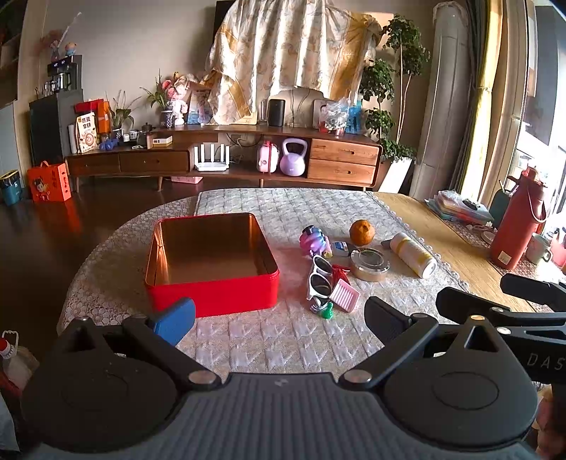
measured depth of the desk seen at (283,340) ... 0.3 meters
pixel (316,204) z distance from camera ... 0.7 meters
distance from camera to pixel (197,40) ... 1.5 meters
farthest of pixel (323,169) and pixel (498,224) ... pixel (323,169)
pixel (458,131) depth ... 1.5 meters
Euclidean pixel (330,105)–the desk seen at (283,340) ... 1.8 meters
pixel (330,105) observed depth ... 1.7 meters
